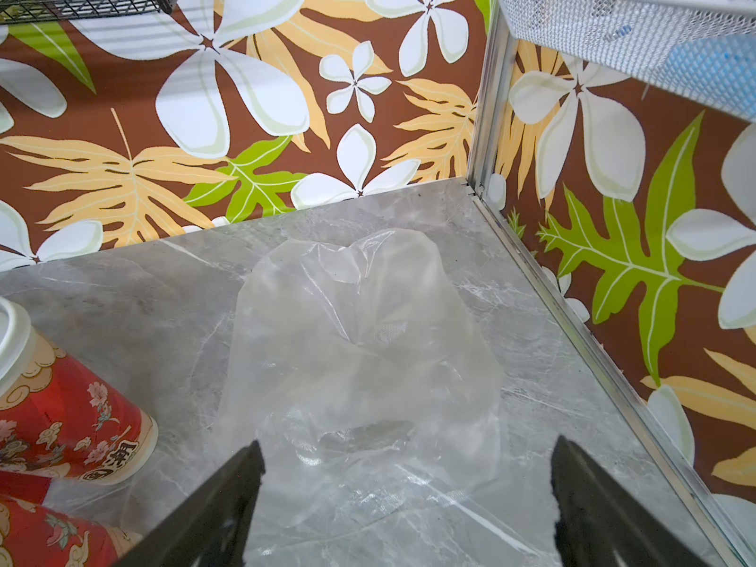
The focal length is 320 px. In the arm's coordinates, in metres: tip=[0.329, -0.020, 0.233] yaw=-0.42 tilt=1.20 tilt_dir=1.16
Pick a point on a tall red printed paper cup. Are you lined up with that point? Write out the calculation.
Tall red printed paper cup: at (43, 420)
Going straight down, the gripper lands at: (408, 544)
Error right in the picture ≈ -0.238 m
Error up in the picture ≈ 0.049 m
Picture right, in the arm's axes = (cos(yaw), sin(yaw)) = (cos(-0.42), sin(-0.42)) = (0.913, -0.408)
Picture up, in the arm's axes = (-sin(yaw), cos(yaw)) = (0.408, 0.913)
Move = error right · picture right + error up · picture up = -0.238 · (0.913, -0.408) + 0.049 · (0.408, 0.913) = (-0.197, 0.142) m
Target = tip + move = (0.329, -0.020) + (-0.197, 0.142) = (0.132, 0.122) m
Distance to move = √((-0.197)² + 0.142²) = 0.243 m
Lined up (within 0.02 m)? 0.243 ≥ 0.02, so no
